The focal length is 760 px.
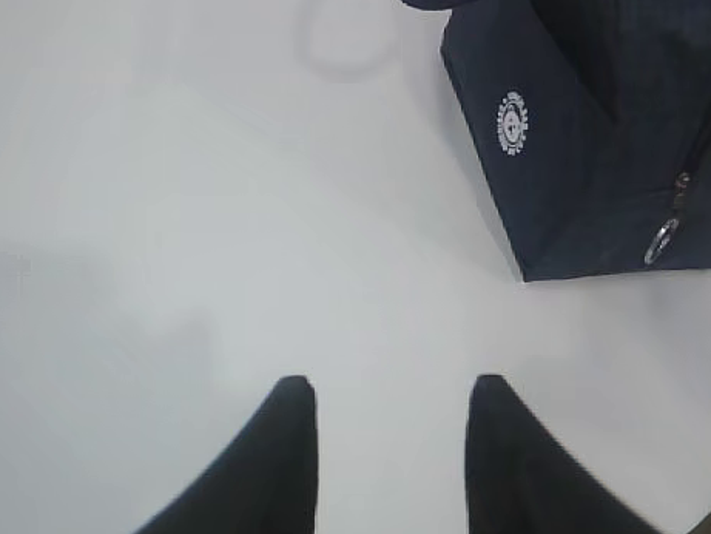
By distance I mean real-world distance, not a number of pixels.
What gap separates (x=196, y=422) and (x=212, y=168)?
160 millimetres

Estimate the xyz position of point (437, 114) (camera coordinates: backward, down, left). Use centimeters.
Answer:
(-49.1, -10.0, -5.4)

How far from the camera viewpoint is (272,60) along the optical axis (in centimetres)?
51.4

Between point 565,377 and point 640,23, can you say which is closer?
point 640,23

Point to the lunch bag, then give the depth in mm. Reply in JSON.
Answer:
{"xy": [625, 71], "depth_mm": 302}

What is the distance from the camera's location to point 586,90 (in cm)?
33.0

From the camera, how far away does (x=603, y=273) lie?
408 millimetres

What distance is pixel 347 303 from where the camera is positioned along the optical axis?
409 millimetres

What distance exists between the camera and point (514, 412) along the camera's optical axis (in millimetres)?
106

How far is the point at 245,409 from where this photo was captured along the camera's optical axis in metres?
0.373

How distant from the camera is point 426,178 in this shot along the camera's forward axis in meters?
0.460

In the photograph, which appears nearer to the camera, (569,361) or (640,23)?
(640,23)

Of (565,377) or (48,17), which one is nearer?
(565,377)

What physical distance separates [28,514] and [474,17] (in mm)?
346

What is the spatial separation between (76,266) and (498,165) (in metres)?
0.239

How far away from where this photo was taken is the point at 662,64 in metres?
0.297

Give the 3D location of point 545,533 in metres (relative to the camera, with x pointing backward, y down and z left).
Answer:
(-0.076, 0.026, -0.019)

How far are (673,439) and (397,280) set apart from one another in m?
0.159
